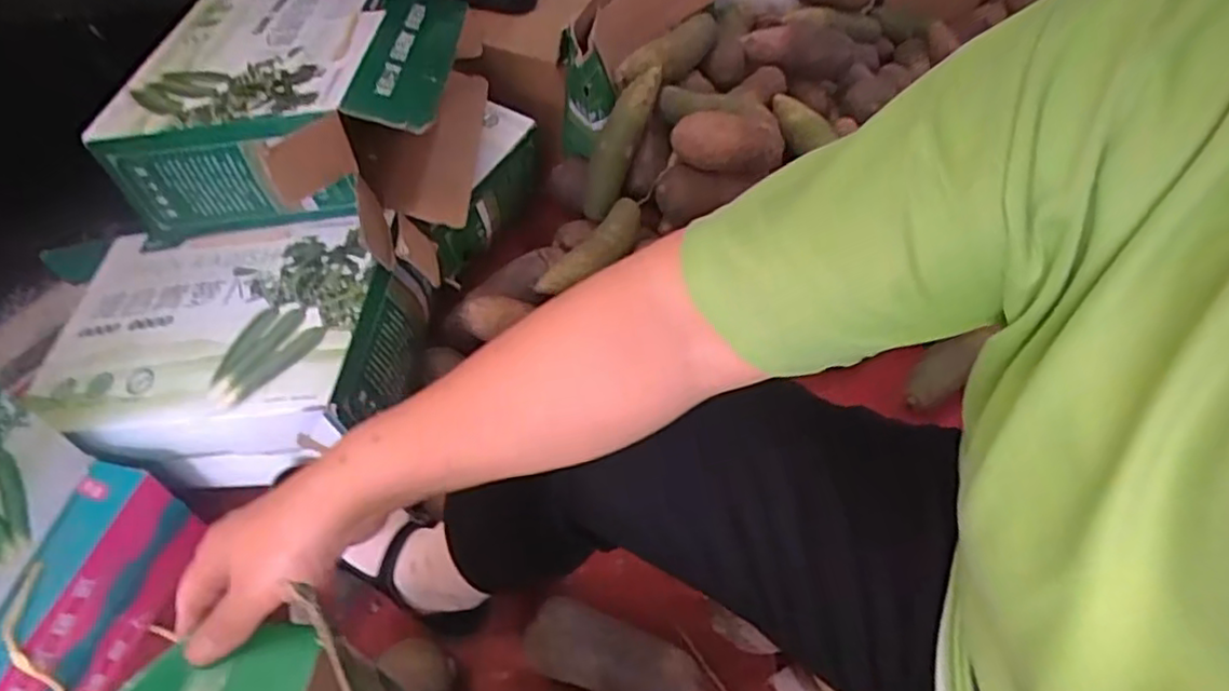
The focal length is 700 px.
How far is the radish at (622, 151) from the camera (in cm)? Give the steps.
Endpoints: (648, 68), (589, 219)
True size ~ 23.1 cm
Apparent size = sqrt((648 - 589)**2 + (219 - 68)**2) = 162 px
Depth = focal length * true size / apparent size = 700 * 23.1 / 162 = 99.8 cm
